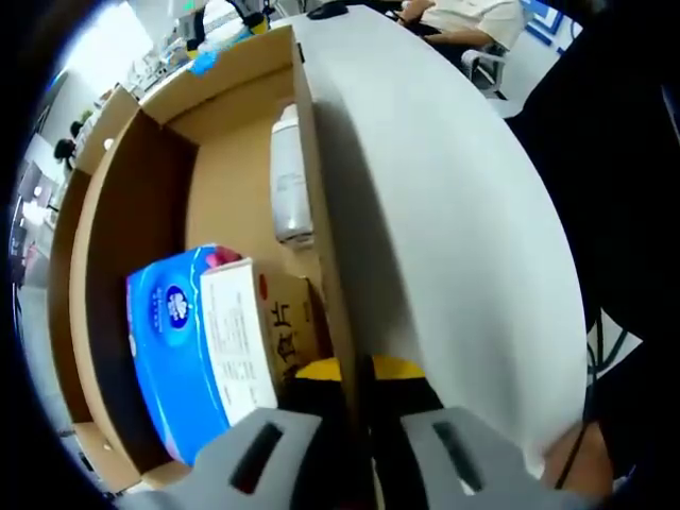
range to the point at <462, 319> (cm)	13.5
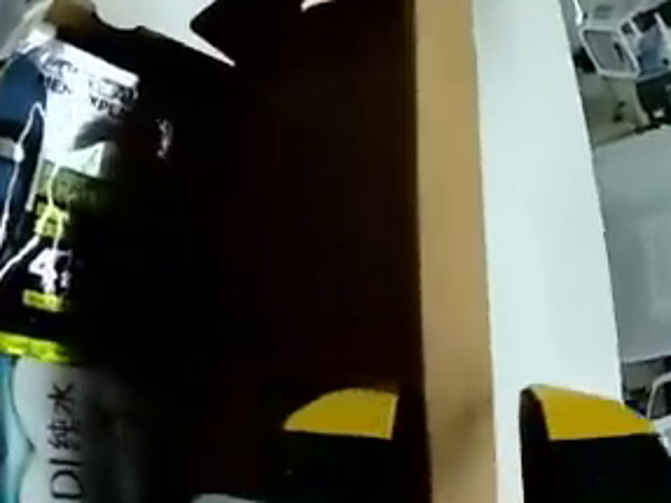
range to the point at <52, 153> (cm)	23.0
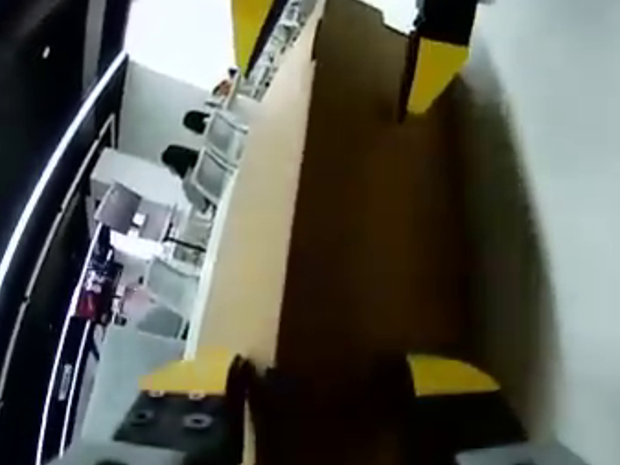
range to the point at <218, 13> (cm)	436.6
